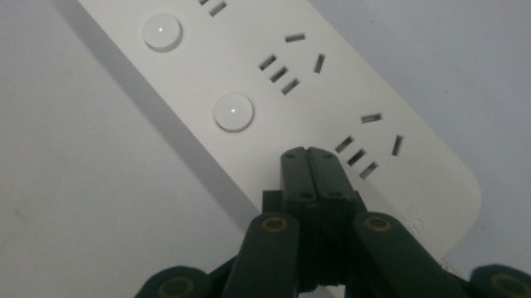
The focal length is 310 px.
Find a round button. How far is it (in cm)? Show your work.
Location: (162, 29)
Edge pixels: (143, 33), (181, 33)
Size in the image = 181 - 143 = 38 px
Physical size ≈ 1.5 cm
Distance = focal length · physical size / size in the image = 310 · 1.5 / 38 = 12.2 cm
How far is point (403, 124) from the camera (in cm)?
11.2
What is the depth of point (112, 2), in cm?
12.0
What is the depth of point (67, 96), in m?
0.15
